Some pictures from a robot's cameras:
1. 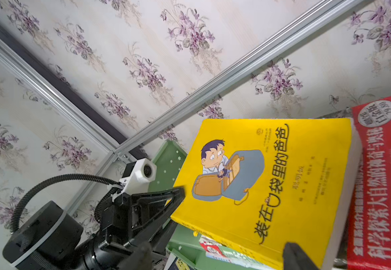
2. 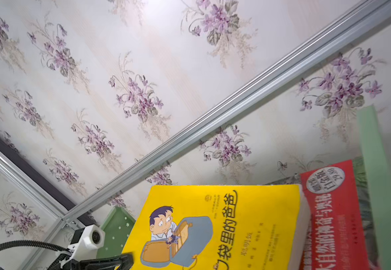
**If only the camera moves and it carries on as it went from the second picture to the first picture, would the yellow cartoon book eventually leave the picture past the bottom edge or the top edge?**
The top edge

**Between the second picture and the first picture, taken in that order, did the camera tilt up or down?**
Down

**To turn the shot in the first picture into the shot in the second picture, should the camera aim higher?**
Yes

